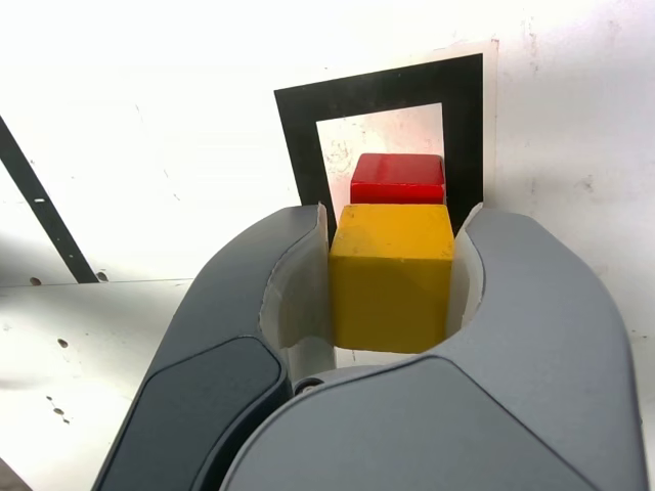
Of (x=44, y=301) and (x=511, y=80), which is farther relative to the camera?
(x=44, y=301)

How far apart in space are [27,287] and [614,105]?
1.313 ft

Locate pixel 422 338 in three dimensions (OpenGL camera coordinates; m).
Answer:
(0.031, -0.029, -0.128)

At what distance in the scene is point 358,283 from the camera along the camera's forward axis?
126 millimetres

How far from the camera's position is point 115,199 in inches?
9.90

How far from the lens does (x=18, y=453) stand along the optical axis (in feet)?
1.585

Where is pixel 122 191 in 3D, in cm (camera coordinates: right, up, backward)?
(-12.6, 3.4, -24.7)

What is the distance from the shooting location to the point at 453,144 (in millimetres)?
195

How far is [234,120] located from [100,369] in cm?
27.5

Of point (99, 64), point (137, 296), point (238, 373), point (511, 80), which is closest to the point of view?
point (238, 373)

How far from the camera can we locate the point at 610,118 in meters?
0.176

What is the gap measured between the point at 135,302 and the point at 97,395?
14.9cm

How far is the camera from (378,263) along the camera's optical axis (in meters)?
0.123

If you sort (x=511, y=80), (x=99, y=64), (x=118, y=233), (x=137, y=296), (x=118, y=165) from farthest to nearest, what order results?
(x=137, y=296) > (x=118, y=233) > (x=118, y=165) > (x=99, y=64) > (x=511, y=80)

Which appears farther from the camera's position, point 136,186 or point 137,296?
point 137,296

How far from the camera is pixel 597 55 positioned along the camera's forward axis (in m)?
0.165

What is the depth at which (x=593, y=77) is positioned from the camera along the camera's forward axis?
16.9 centimetres

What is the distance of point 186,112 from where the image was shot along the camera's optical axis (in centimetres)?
21.2

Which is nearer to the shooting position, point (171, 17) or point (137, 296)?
point (171, 17)

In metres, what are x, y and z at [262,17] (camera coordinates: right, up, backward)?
(-0.028, 0.104, -0.181)

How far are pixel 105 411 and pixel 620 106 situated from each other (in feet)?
1.531

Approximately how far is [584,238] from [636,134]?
0.181 ft

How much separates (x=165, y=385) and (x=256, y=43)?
0.555 ft
